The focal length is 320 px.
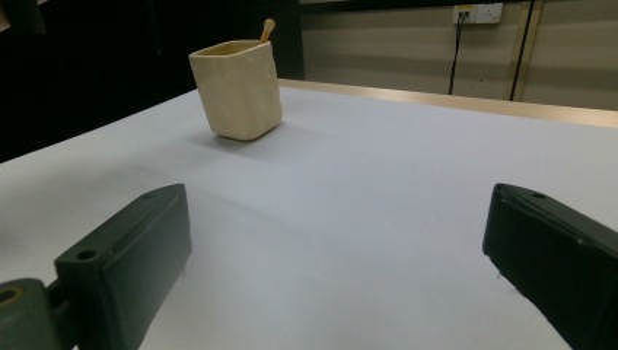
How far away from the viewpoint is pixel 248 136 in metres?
0.401

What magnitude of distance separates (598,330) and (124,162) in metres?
0.456

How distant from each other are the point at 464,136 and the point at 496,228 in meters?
0.295

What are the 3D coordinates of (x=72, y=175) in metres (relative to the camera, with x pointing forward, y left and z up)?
(0.395, 0.297, -0.002)

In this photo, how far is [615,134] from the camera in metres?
0.312

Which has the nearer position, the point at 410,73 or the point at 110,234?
the point at 110,234

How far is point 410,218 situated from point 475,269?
0.061 metres

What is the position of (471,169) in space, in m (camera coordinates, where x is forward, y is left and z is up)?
(0.296, -0.153, 0.004)

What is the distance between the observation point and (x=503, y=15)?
1199mm

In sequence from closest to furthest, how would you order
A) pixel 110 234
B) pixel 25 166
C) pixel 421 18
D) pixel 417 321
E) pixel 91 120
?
pixel 110 234
pixel 417 321
pixel 25 166
pixel 91 120
pixel 421 18

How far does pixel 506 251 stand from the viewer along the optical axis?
0.277 ft

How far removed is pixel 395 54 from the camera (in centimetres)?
150.1

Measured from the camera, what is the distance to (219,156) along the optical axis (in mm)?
386

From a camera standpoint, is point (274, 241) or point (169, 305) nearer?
point (169, 305)

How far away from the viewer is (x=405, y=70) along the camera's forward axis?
1.514m

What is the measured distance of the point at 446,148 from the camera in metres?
0.334

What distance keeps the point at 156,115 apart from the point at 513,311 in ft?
1.849

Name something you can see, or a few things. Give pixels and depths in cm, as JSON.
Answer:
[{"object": "wooden stick", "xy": [267, 28], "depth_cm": 38.5}]
